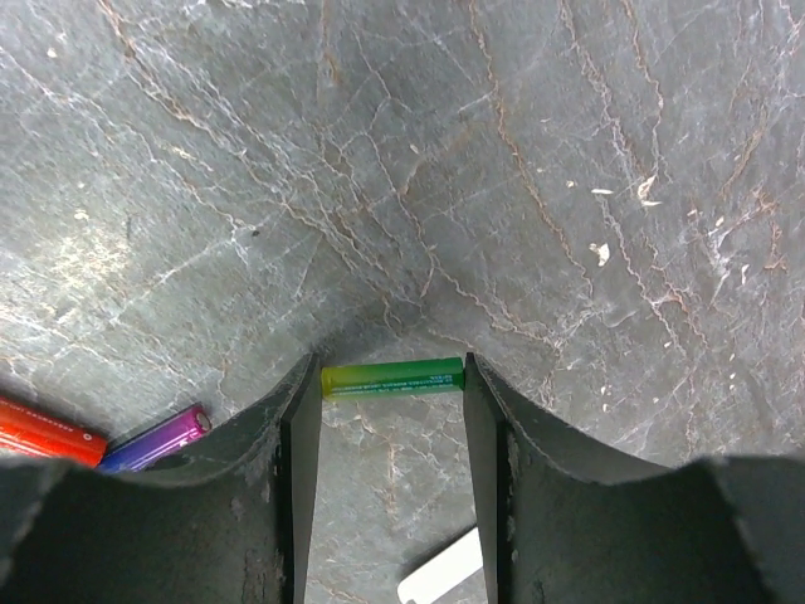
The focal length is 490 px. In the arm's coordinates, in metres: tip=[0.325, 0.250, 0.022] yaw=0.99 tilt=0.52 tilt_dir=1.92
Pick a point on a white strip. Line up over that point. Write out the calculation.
White strip: pixel (459, 560)
Going straight down, the gripper lands at: (382, 346)
Offset right in the image ≈ 0.034 m
Offset up in the image ≈ -0.120 m
Image right, in the arm's axes = (cos(yaw), sin(yaw)) = (cos(0.99), sin(0.99)) = (0.549, 0.836)
Image up, in the arm's axes = (-sin(yaw), cos(yaw)) = (-0.836, 0.549)
Move = offset right · image right + offset up · image up = 0.034 · (0.549, 0.836) + (-0.120) · (-0.836, 0.549) = (0.119, -0.037) m
Target = tip + move = (0.325, 0.250) + (0.119, -0.037) = (0.444, 0.213) m
Distance to move = √(0.119² + (-0.037)²) = 0.125 m
Lined up before moving (within 0.02 m)? 0.125 ≥ 0.02, so no
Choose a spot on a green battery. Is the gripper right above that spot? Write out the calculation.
Green battery: pixel (434, 374)
Going straight down, the gripper lands at: (382, 346)
Offset right in the image ≈ 0.013 m
Offset up in the image ≈ -0.006 m
Image right, in the arm's axes = (cos(yaw), sin(yaw)) = (cos(0.99), sin(0.99)) = (0.549, 0.836)
Image up, in the arm's axes = (-sin(yaw), cos(yaw)) = (-0.836, 0.549)
Move = offset right · image right + offset up · image up = 0.013 · (0.549, 0.836) + (-0.006) · (-0.836, 0.549) = (0.012, 0.008) m
Target = tip + move = (0.325, 0.250) + (0.012, 0.008) = (0.337, 0.258) m
Distance to move = √(0.012² + 0.008²) = 0.014 m
Lined up (within 0.02 m)? 0.014 < 0.02, so yes
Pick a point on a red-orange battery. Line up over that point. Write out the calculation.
Red-orange battery: pixel (32, 433)
Going straight down, the gripper lands at: (382, 346)
Offset right in the image ≈ -0.097 m
Offset up in the image ≈ -0.002 m
Image right, in the arm's axes = (cos(yaw), sin(yaw)) = (cos(0.99), sin(0.99)) = (0.549, 0.836)
Image up, in the arm's axes = (-sin(yaw), cos(yaw)) = (-0.836, 0.549)
Move = offset right · image right + offset up · image up = -0.097 · (0.549, 0.836) + (-0.002) · (-0.836, 0.549) = (-0.052, -0.082) m
Target = tip + move = (0.325, 0.250) + (-0.052, -0.082) = (0.273, 0.168) m
Distance to move = √((-0.052)² + (-0.082)²) = 0.097 m
Lined up before moving (within 0.02 m)? 0.097 ≥ 0.02, so no
